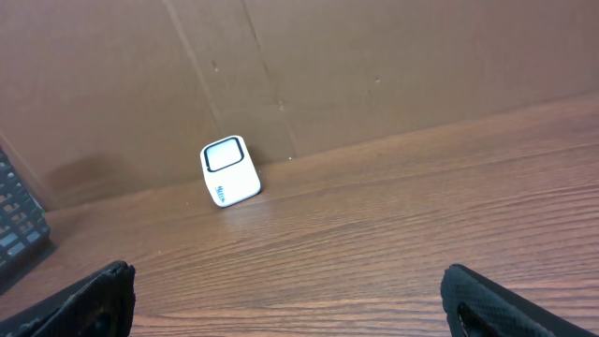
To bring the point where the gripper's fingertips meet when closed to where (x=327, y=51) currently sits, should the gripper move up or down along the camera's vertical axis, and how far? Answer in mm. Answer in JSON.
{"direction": "up", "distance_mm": 245}

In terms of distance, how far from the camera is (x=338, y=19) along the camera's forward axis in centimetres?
52.0

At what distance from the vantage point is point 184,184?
28.32 inches

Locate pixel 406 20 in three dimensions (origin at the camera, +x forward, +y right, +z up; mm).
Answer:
(504, 184, 246)

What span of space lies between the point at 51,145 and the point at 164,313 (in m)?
0.668

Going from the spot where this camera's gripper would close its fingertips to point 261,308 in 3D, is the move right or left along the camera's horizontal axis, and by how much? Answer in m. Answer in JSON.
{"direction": "left", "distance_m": 0.038}

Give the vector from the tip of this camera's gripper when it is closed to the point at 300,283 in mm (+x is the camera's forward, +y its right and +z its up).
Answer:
(244, 5, -95)

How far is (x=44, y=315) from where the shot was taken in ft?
0.205

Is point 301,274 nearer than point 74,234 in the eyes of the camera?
Yes

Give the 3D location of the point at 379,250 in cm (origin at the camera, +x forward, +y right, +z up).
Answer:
(34.5, 9.4, -9.5)

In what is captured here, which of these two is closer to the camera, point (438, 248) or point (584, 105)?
point (438, 248)

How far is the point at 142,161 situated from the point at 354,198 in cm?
55.3

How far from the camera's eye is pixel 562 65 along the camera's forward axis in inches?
19.51

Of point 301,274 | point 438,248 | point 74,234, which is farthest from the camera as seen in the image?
point 74,234

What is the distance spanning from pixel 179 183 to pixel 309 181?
1.212 ft

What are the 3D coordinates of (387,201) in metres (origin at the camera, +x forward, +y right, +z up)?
(0.420, 0.125, -0.048)

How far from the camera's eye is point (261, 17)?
540 millimetres

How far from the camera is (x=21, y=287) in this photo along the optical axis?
0.529m

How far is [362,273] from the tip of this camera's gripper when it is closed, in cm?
25.1

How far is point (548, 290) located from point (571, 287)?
0.016 meters

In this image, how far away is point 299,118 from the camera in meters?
0.619

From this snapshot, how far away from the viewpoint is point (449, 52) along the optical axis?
0.516m

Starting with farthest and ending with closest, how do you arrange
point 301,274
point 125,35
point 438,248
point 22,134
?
point 22,134 > point 125,35 > point 301,274 > point 438,248

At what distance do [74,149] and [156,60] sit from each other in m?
0.365

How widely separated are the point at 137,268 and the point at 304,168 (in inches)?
12.96

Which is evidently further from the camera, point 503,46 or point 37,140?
point 37,140

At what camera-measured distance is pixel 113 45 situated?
0.614m
